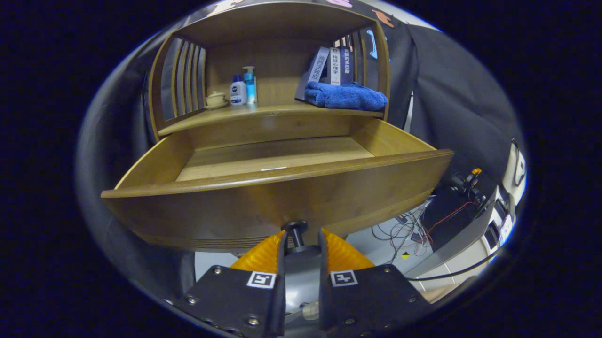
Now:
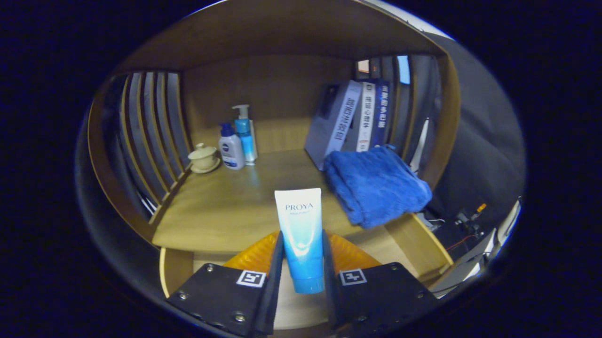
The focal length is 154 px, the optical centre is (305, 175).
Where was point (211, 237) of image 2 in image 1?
[212, 119]
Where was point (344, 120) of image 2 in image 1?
[318, 68]
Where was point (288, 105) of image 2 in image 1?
[283, 69]
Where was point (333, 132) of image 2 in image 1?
[310, 75]
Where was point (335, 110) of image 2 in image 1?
[312, 63]
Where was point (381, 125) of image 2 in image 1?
[346, 71]
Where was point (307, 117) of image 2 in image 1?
[297, 76]
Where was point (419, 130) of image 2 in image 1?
[403, 101]
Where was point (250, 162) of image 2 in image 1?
[251, 102]
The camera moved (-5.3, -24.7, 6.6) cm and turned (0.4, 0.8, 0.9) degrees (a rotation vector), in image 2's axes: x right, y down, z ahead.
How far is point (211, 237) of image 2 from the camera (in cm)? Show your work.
In image 1: (212, 119)
Lens distortion: too large to triangulate
Depth by eye ~ 19.6 cm
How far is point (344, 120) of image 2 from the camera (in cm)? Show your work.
In image 1: (318, 68)
Lens distortion: too large to triangulate
Depth by eye ~ 30.1 cm
